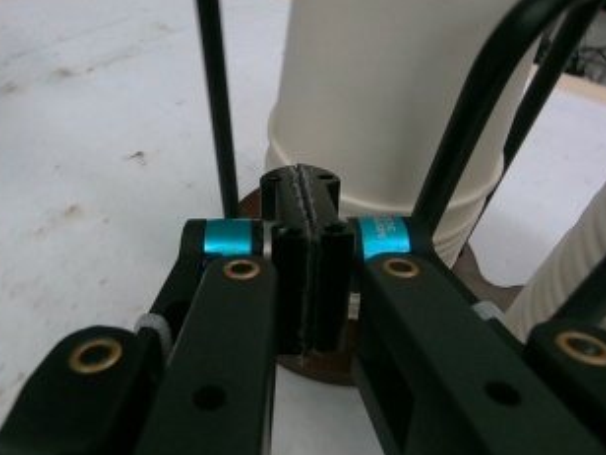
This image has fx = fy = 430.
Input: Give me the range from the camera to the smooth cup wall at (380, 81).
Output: 10.7 centimeters.
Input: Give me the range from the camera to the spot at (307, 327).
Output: 8.5 centimeters.
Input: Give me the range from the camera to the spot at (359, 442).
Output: 14.1 centimeters.
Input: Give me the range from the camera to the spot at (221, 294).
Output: 6.1 centimeters.
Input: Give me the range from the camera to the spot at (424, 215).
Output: 9.5 centimeters.
